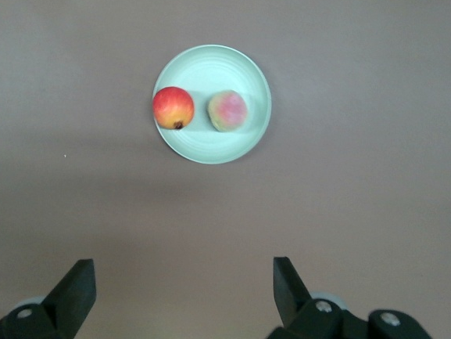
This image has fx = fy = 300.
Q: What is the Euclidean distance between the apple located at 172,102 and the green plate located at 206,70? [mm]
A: Estimated: 119 mm.
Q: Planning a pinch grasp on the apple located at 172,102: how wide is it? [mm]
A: It's about 72 mm across.
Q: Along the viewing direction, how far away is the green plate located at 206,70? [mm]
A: The green plate located at 206,70 sits about 584 mm away.
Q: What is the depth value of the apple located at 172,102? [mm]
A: That's 510 mm.
